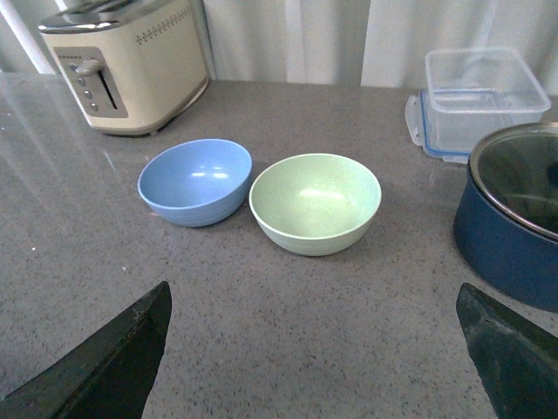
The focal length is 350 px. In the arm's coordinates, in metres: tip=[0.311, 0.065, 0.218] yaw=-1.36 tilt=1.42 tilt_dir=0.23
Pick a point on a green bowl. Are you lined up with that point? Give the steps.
Green bowl: at (315, 202)
Spot straight below the gripper: below the picture
Error right in the picture ≈ 0.012 m
Error up in the picture ≈ 0.260 m
Picture right, in the arm's axes = (cos(yaw), sin(yaw)) = (cos(-1.36), sin(-1.36)) = (0.209, -0.978)
Picture up, in the arm's axes = (-sin(yaw), cos(yaw)) = (0.978, 0.209)
Move = error right × picture right + error up × picture up = 0.012 × (0.209, -0.978) + 0.260 × (0.978, 0.209) = (0.257, 0.043) m
Target = tip + move = (0.311, 0.065) + (0.257, 0.043) = (0.568, 0.108) m
Distance to move = √(0.257² + 0.043²) = 0.261 m
Lined up (within 0.02 m)? 0.261 ≥ 0.02, so no
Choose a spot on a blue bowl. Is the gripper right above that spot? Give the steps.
Blue bowl: at (194, 183)
Spot straight below the gripper: below the picture
Error right in the picture ≈ -0.137 m
Error up in the picture ≈ 0.305 m
Picture right, in the arm's axes = (cos(yaw), sin(yaw)) = (cos(-1.36), sin(-1.36)) = (0.209, -0.978)
Picture up, in the arm's axes = (-sin(yaw), cos(yaw)) = (0.978, 0.209)
Move = error right × picture right + error up × picture up = -0.137 × (0.209, -0.978) + 0.305 × (0.978, 0.209) = (0.270, 0.198) m
Target = tip + move = (0.311, 0.065) + (0.270, 0.198) = (0.581, 0.263) m
Distance to move = √(0.270² + 0.198²) = 0.335 m
Lined up (within 0.02 m)? 0.335 ≥ 0.02, so no
